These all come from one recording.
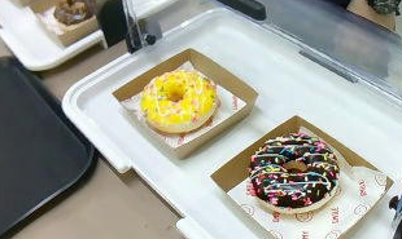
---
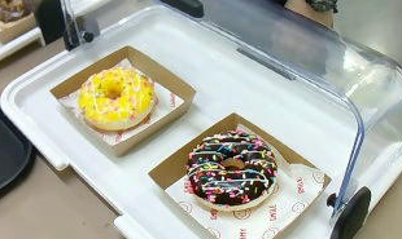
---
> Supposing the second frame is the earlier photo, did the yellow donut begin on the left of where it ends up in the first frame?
yes
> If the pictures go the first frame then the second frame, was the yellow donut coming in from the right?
yes
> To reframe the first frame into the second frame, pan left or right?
right
